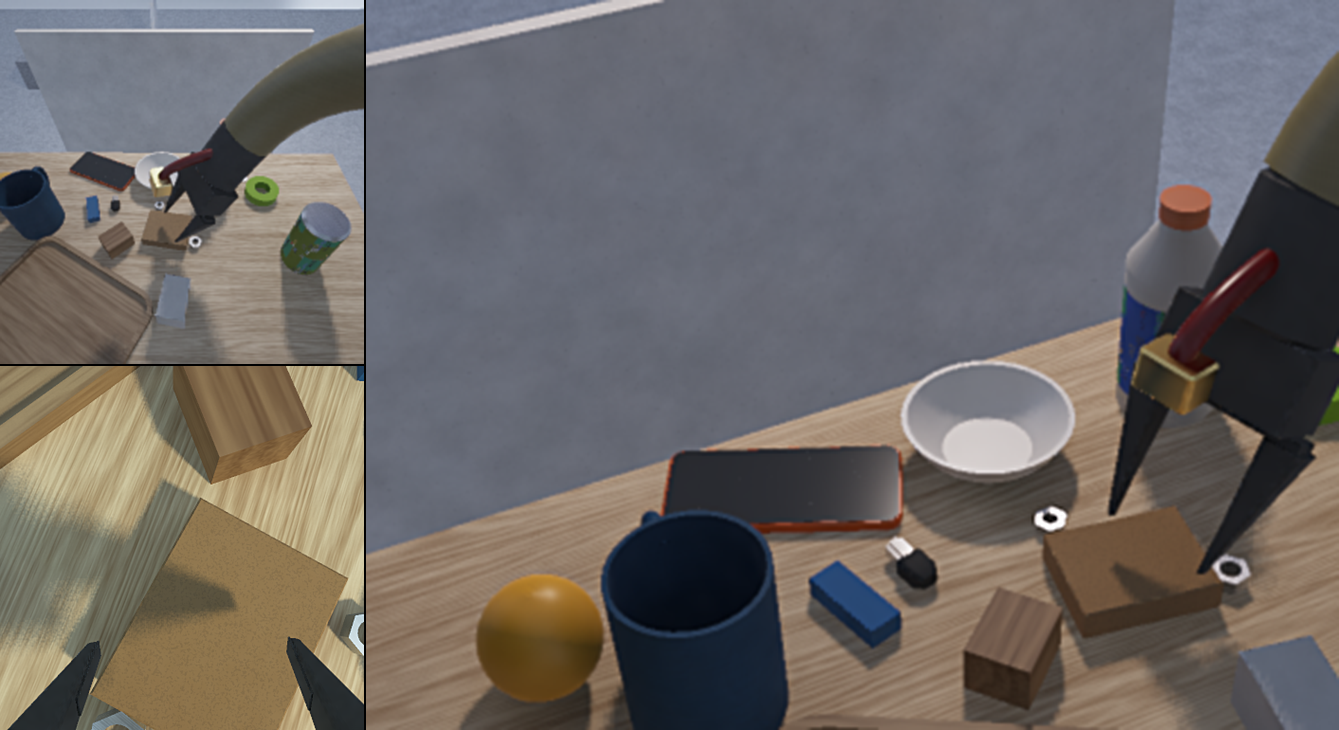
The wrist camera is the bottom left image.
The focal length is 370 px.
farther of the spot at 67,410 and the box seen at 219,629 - The spot at 67,410.
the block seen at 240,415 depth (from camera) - 13 centimetres.
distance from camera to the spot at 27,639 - 15 centimetres.
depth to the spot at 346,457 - 16 centimetres.
